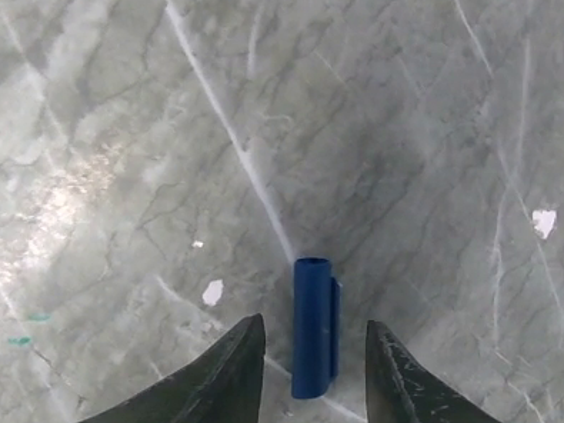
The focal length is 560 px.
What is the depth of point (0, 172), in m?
0.151
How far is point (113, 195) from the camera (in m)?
0.157
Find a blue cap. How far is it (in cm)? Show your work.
Position in the image: (313, 302)
Endpoints: (315, 398), (317, 258)
Span in pixels = √((317 − 315)² + (398 − 258)²) = 140 px
Real span ≈ 4.3 cm
Depth = focal length × real span / span in pixels = 560 × 4.3 / 140 = 17.2 cm
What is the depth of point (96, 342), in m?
0.165
